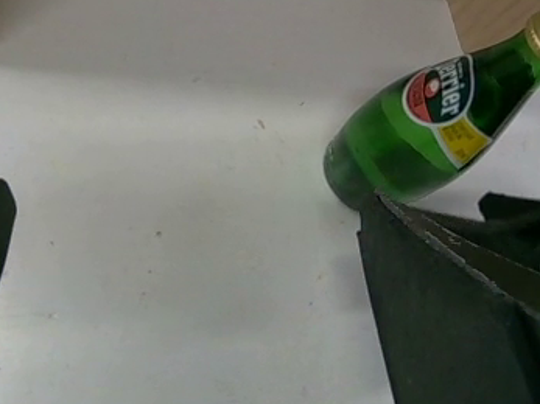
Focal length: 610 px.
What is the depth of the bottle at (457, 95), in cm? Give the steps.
Physical size ≈ 4.9 cm
Edge pixels: (435, 65), (491, 142)
Apparent size = √((491 − 435)² + (142 − 65)²) = 95 px
Distance = focal length × physical size / apparent size = 610 × 4.9 / 95 = 31.5 cm
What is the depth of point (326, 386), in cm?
35.0
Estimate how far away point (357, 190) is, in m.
0.378
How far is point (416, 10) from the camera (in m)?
0.498
